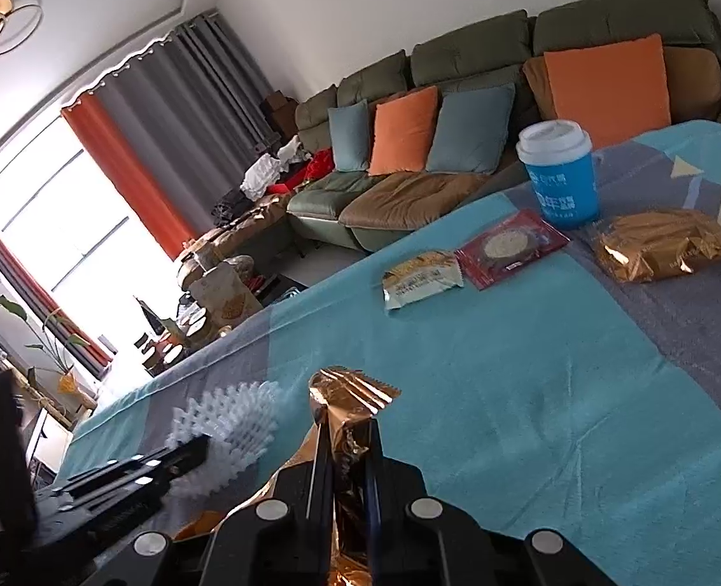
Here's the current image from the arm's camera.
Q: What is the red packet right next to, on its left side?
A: It is next to a small pale packet with printing on it.
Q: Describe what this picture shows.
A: A black gripper holds a shiny copper-coloured wrapper over a blue and grey cloth with a cup and several packets on it, in a living room with a long sofa, cushions and a bright curtained window.
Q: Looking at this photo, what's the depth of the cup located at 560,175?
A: Its depth is about 0.25 m.
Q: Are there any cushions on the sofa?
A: Yes, there are orange and blue-grey cushions on the sofa.
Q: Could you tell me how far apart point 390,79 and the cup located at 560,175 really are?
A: That's roughly 1.94 m.
